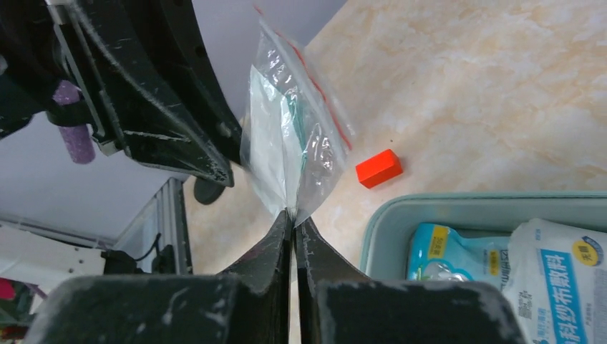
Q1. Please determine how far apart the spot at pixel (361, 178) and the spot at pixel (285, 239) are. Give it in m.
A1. 0.294 m

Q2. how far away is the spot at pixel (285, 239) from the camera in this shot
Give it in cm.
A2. 10.5 cm

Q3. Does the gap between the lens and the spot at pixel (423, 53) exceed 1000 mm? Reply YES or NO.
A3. NO

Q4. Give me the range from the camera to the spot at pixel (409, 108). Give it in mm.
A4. 413 mm

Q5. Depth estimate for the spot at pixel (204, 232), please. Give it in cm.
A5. 61.2 cm

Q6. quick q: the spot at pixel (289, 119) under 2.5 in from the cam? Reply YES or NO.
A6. NO

